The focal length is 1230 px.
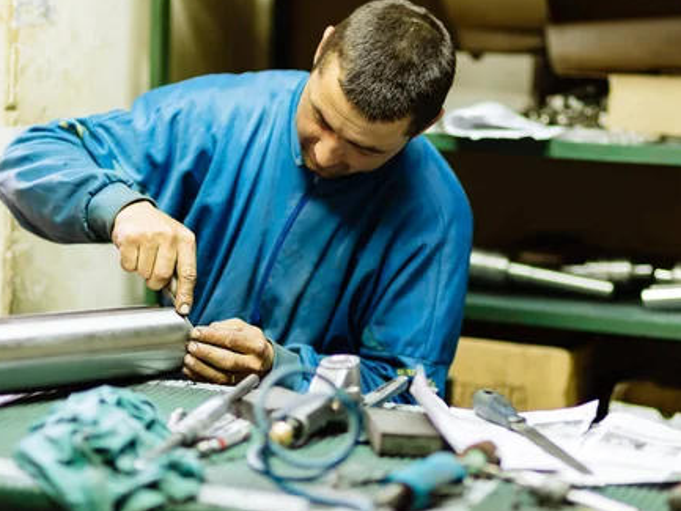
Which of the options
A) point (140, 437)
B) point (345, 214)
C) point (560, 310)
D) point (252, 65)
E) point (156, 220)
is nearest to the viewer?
point (140, 437)

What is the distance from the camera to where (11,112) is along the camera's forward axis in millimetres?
2391

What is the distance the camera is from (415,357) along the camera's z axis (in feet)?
6.49

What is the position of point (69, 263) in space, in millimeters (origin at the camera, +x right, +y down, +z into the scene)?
(-552, 16, 2545)

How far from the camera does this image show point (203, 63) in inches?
121

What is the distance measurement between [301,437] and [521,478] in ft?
0.83

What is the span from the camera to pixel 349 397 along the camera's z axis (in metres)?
1.39

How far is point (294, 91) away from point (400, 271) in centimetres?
35

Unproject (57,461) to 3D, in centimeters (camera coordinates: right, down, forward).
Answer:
(-28, 21, 124)

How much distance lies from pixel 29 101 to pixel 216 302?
26.1 inches

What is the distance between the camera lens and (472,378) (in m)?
2.75

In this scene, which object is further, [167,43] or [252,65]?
[252,65]

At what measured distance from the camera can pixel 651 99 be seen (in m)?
2.63

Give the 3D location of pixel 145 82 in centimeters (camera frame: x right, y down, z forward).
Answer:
(-43, -39, 277)

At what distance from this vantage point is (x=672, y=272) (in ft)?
9.04

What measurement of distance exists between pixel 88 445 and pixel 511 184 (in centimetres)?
217

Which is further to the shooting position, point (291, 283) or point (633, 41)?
point (633, 41)

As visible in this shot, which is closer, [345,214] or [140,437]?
[140,437]

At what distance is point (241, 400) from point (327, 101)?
551 millimetres

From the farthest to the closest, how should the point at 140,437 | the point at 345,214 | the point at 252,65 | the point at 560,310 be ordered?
1. the point at 252,65
2. the point at 560,310
3. the point at 345,214
4. the point at 140,437

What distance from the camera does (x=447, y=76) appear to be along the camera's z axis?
188 cm

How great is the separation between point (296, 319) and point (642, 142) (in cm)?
95

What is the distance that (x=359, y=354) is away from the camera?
2.05 m
